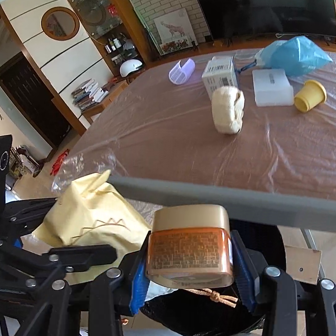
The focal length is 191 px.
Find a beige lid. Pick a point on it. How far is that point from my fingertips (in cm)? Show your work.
Where the fingertips would meet: at (195, 244), depth ~ 12.9 cm
Beige lid: at (191, 218), depth ~ 9.8 cm
Forward = object depth - fingertip depth = 9.8 - 12.9 = -3.1 cm
Right of the fingertips ~ -0.2 cm
Down from the fingertips ~ -2.3 cm
Distance = sqrt(forward**2 + right**2 + down**2) = sqrt((-3.1)**2 + (-0.2)**2 + (-2.3)**2) = 3.9 cm
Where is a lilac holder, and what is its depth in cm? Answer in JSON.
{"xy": [182, 71], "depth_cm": 33.0}
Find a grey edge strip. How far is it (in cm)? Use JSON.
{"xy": [233, 199], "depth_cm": 14.9}
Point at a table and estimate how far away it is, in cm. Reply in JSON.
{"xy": [295, 156], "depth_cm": 17.0}
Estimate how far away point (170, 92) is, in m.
0.341
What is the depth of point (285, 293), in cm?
6.2
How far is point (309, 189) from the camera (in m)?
0.147
